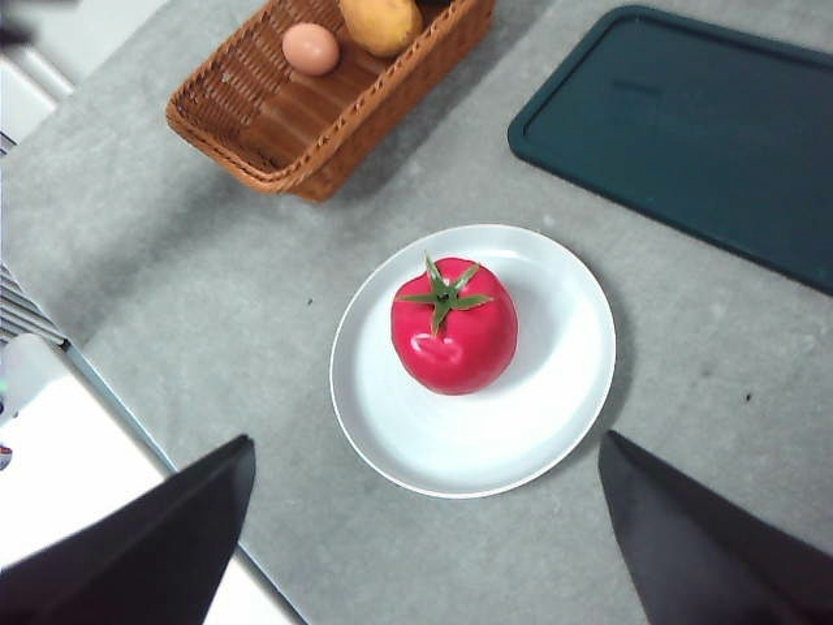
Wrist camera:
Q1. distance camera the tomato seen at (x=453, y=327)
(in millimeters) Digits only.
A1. 333

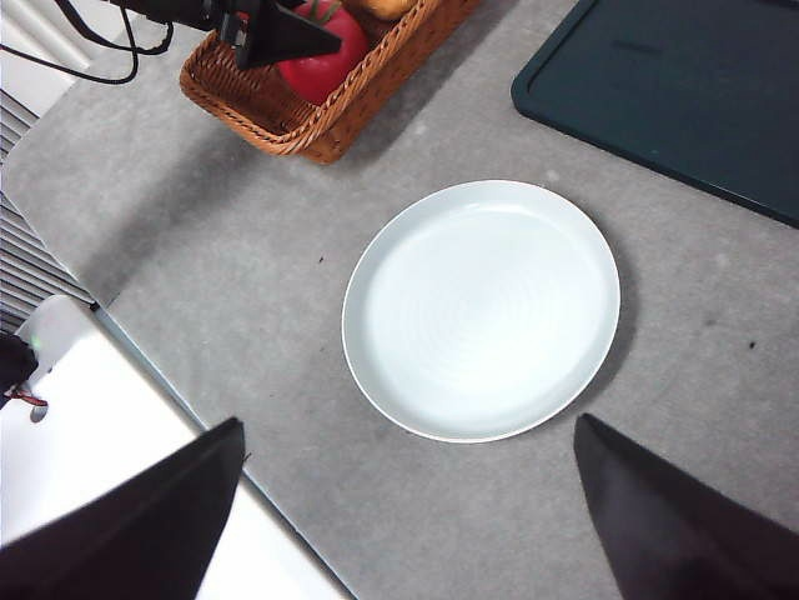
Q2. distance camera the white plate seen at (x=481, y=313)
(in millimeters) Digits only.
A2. 380

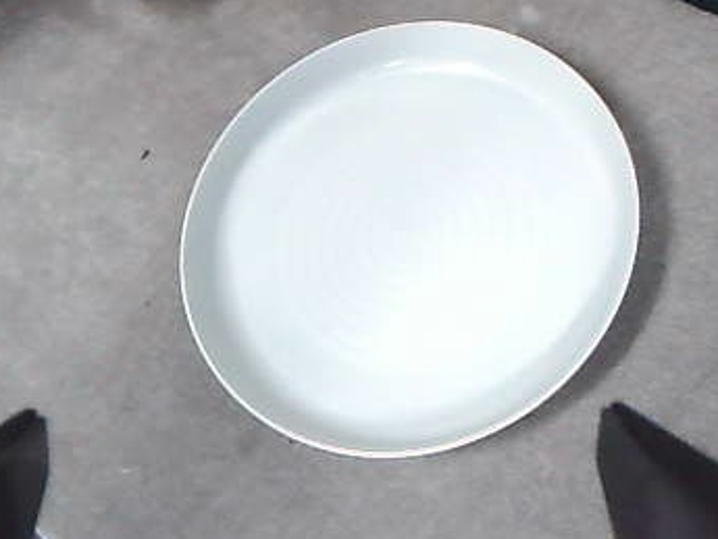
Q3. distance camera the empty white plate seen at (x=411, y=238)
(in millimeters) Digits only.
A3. 383

